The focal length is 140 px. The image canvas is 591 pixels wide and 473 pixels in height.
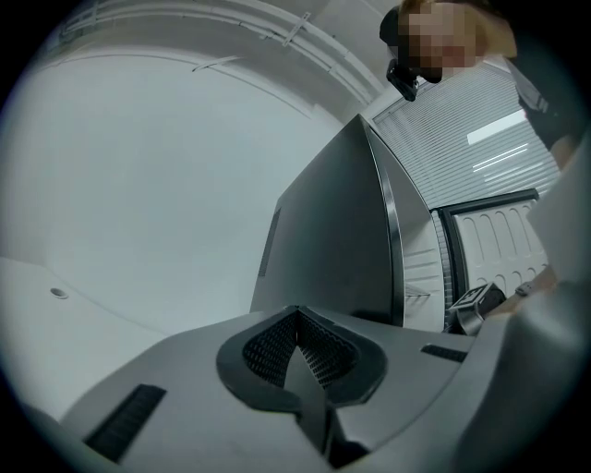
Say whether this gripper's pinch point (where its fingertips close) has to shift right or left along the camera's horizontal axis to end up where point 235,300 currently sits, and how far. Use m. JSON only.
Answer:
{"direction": "left", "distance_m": 0.174}

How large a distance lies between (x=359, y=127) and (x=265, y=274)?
0.351 meters

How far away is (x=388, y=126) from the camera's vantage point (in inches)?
30.42

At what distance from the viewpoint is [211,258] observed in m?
0.353

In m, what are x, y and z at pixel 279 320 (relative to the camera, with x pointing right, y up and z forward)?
(-0.010, -0.052, 0.079)

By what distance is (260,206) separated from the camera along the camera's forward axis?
1.556ft

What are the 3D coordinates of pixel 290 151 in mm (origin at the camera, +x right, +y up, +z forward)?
(-24, 432, 641)

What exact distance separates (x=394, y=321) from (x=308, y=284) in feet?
0.329

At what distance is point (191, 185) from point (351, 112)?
1.794m

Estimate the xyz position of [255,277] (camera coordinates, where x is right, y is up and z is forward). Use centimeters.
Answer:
(-11.9, -12.1, 39.8)

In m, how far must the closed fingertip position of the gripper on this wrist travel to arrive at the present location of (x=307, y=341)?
0.032

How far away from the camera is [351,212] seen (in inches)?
5.73

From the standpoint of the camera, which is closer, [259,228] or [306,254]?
[306,254]

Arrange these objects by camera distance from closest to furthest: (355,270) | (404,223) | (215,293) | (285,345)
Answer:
1. (285,345)
2. (355,270)
3. (215,293)
4. (404,223)

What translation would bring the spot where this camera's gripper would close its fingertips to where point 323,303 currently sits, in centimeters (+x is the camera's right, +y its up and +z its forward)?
(2.2, -1.7, 2.9)

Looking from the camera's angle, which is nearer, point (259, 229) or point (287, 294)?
point (287, 294)

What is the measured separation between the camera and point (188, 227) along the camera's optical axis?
34.0cm

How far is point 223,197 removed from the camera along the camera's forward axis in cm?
41.4

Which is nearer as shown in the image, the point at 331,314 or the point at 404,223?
the point at 331,314

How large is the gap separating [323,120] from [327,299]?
139.5cm

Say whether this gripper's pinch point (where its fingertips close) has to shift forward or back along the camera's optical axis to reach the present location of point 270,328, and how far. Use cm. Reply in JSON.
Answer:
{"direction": "back", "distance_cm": 4.1}

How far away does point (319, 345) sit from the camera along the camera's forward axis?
0.075 metres

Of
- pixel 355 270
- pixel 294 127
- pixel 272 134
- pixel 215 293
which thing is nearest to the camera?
pixel 355 270

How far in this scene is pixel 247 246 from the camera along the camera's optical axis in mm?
414

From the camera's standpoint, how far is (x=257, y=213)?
1.510 ft

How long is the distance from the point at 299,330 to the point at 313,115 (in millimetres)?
1382
